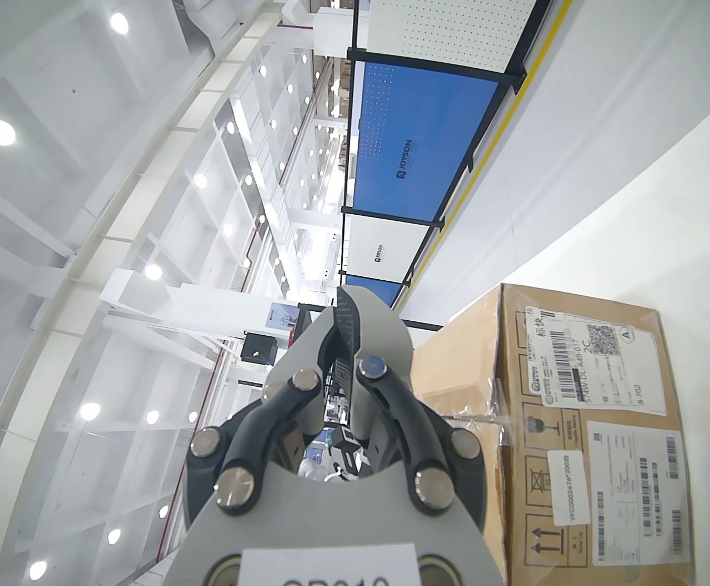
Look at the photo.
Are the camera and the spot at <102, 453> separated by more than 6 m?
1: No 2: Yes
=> 1: No
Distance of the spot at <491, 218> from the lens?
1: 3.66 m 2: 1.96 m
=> 2: 1.96 m
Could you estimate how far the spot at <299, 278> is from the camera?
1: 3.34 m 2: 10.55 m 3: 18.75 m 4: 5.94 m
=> 4: 5.94 m
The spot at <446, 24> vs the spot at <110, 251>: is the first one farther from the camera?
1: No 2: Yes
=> 1: No
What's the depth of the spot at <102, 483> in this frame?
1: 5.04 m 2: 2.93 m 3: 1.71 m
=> 2: 2.93 m
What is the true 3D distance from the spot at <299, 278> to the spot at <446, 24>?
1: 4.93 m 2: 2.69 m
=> 1: 4.93 m
